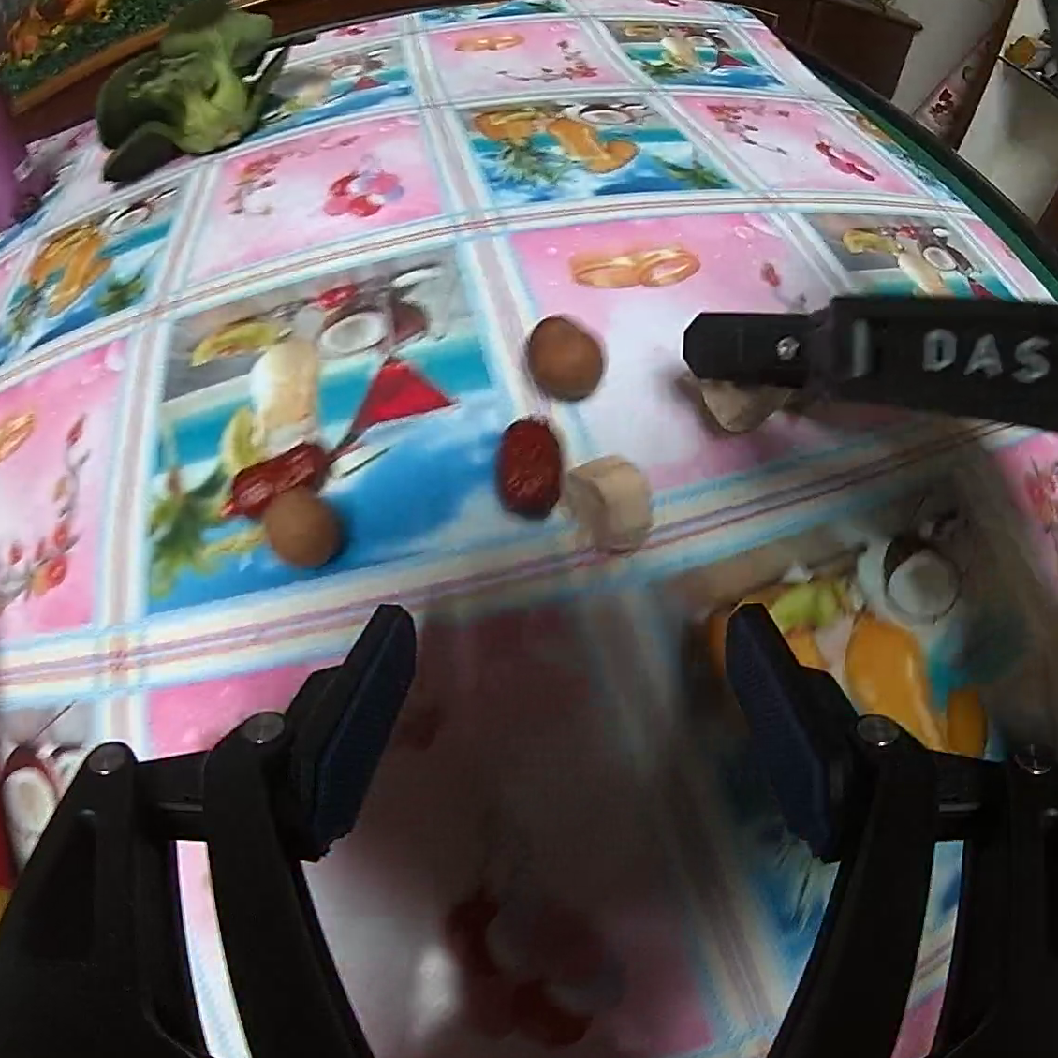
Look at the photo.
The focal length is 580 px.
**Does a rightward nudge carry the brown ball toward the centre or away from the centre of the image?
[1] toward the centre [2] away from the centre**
1

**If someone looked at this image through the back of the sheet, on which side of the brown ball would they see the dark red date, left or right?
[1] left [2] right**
1

